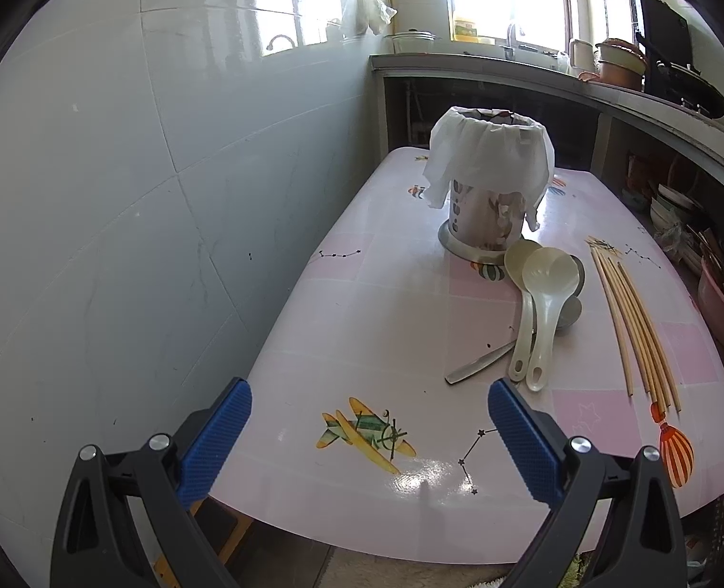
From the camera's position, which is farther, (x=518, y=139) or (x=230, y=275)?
(x=230, y=275)

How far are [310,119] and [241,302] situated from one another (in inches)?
20.70

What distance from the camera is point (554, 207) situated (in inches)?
16.57

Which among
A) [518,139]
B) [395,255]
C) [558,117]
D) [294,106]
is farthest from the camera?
[558,117]

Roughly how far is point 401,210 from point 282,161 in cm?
37.6

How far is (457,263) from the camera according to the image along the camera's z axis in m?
0.328

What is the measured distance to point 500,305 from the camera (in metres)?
0.271

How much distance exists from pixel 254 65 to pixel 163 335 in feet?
1.812

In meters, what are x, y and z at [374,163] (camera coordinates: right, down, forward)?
(0.057, -0.617, 1.291)

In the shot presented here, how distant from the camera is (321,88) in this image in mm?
711

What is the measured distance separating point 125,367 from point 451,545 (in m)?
0.458

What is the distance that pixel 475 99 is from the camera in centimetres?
122.1

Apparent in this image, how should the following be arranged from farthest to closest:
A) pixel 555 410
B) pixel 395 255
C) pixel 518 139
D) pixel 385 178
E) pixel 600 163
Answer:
pixel 600 163 → pixel 385 178 → pixel 395 255 → pixel 518 139 → pixel 555 410

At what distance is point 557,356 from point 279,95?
720 millimetres

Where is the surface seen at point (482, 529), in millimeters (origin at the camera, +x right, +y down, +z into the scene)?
(74, 146, 127)

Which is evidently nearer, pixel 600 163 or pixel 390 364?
pixel 390 364

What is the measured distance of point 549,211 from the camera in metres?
0.413

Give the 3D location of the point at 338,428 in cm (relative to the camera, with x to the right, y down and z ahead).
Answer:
(-1.7, 9.6, 19.6)

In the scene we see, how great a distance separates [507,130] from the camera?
0.220 metres

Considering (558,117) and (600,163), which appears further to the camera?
(558,117)

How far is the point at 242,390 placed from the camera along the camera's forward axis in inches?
3.88

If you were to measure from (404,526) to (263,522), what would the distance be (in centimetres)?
9.3

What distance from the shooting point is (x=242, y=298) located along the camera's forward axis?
0.596 metres
